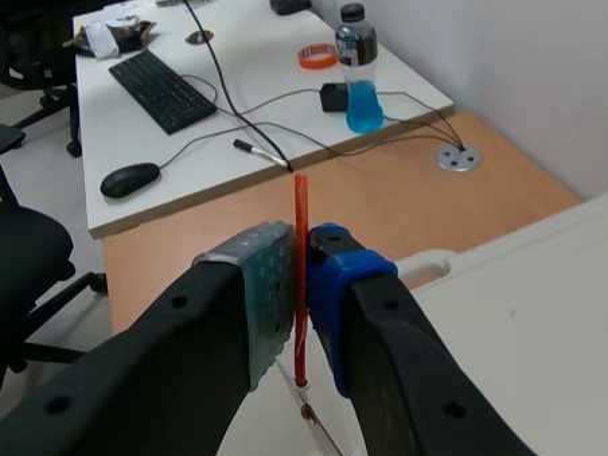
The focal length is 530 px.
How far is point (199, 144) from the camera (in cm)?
101.5
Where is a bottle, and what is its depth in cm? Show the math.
Pixel: (354, 36)
Edge pixels: (354, 4), (363, 133)
Size in the image = sqrt((363 - 354)^2 + (133 - 4)^2) = 129 px
Actual size: about 22.6 cm
Depth = focal length * actual size / size in the image = 530 * 22.6 / 129 = 92.9 cm
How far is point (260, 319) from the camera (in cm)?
11.0
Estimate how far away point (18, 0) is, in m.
1.996
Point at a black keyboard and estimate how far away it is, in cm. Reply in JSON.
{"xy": [163, 93], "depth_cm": 115.8}
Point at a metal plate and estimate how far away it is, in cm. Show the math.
Pixel: (453, 160)
Edge pixels: (436, 158), (480, 158)
Size in the image = 480 - 436 = 44 px
Actual size: about 7.5 cm
Depth = focal length * actual size / size in the image = 530 * 7.5 / 44 = 90.3 cm
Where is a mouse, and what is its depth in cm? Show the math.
Pixel: (127, 180)
Edge pixels: (102, 193), (156, 165)
Size in the image = sqrt((156 - 102)^2 + (193 - 165)^2) = 61 px
Actual size: about 10.4 cm
Depth = focal length * actual size / size in the image = 530 * 10.4 / 61 = 90.4 cm
